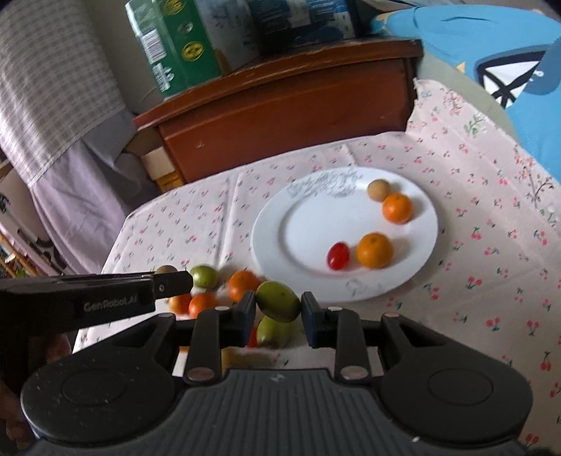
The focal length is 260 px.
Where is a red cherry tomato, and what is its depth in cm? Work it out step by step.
Pixel: (338, 255)
Endpoints: (337, 242), (339, 270)
Size in pixels = √((339 − 337)² + (270 − 242)²) = 28 px
Physical size ≈ 2.6 cm
Depth = focal length × physical size ÷ size in pixels = 260 × 2.6 ÷ 28 = 24.1 cm
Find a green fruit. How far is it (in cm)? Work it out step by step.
Pixel: (278, 300)
Endpoints: (268, 316), (287, 286)
Size in pixels = √((287 − 268)² + (316 − 286)²) = 36 px
Physical size ≈ 2.0 cm
Depth = focal length × physical size ÷ size in pixels = 260 × 2.0 ÷ 36 = 14.4 cm
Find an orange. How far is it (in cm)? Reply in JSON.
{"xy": [396, 208], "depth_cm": 24.3}
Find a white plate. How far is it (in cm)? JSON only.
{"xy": [301, 224], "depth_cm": 30.1}
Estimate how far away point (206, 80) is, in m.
0.332
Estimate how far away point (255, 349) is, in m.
0.209
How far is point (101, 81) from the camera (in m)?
0.476
